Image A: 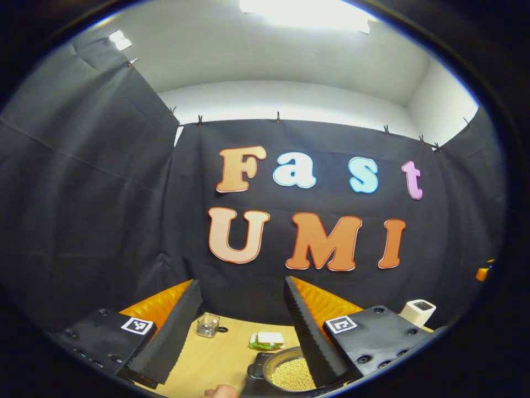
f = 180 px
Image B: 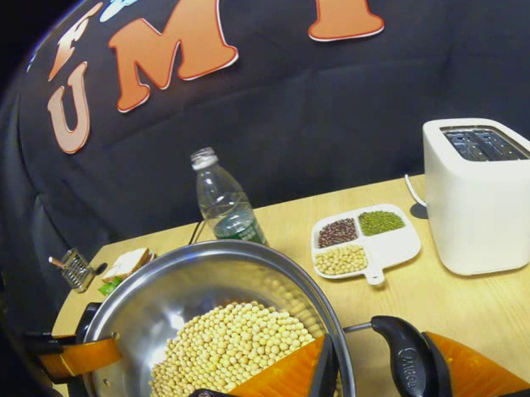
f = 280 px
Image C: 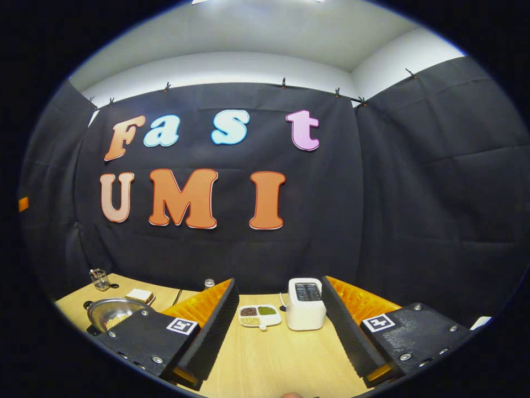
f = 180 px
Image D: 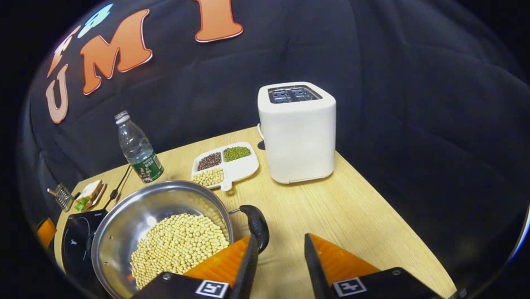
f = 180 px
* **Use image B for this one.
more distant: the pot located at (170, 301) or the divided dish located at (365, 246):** the divided dish
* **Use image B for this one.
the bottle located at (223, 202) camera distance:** 31.5 centimetres
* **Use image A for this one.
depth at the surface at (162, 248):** 85.8 centimetres
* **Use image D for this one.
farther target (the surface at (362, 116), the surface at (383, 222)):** the surface at (362, 116)
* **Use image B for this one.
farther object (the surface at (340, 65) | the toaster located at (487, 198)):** the surface at (340, 65)
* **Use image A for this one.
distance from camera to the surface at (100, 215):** 45.5 centimetres
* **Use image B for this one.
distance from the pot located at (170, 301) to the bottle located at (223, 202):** 13.7 centimetres
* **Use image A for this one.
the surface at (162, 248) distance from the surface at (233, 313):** 58.1 centimetres
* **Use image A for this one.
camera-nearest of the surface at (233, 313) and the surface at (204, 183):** the surface at (233, 313)
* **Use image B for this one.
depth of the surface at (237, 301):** 23.5 centimetres
